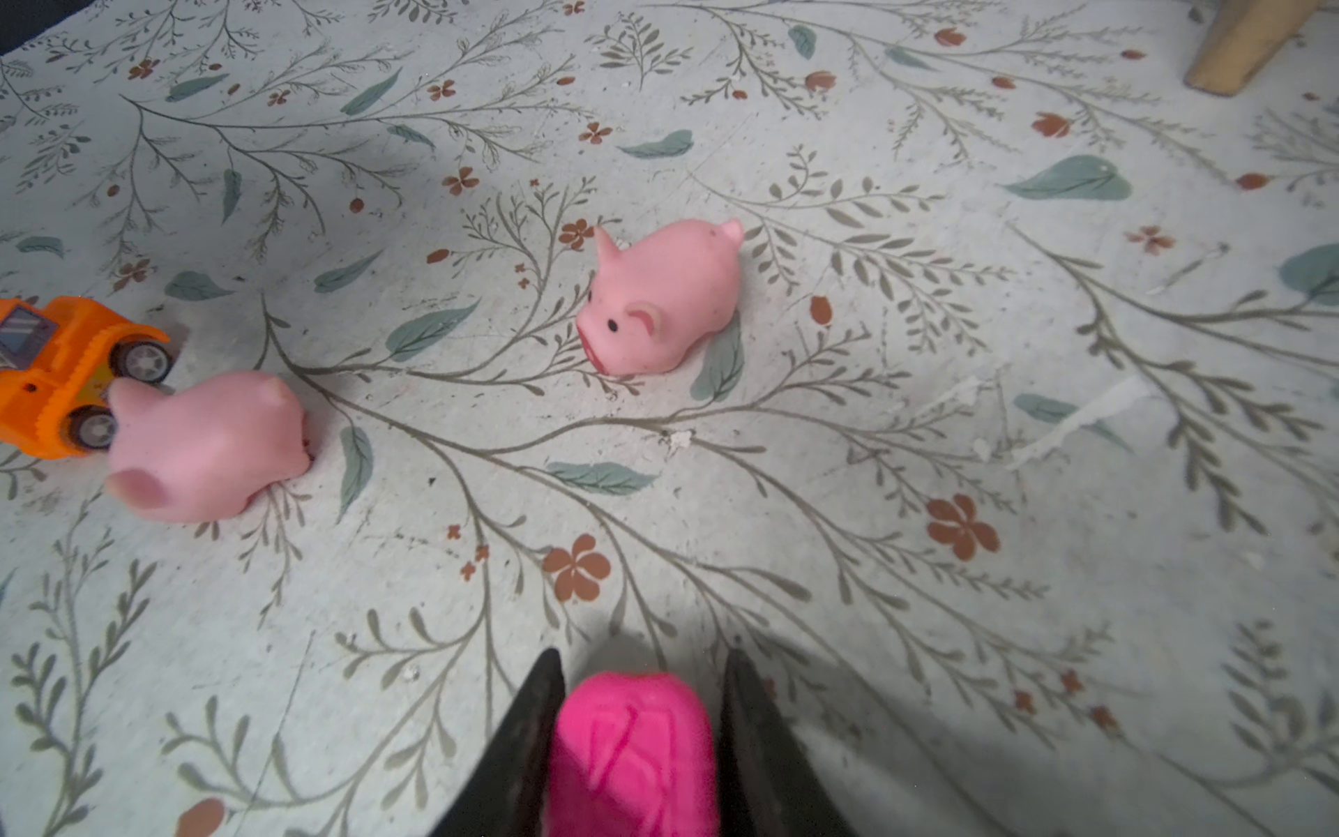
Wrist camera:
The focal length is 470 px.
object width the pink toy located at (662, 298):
0.038 m.
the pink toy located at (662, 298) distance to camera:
0.113 m.
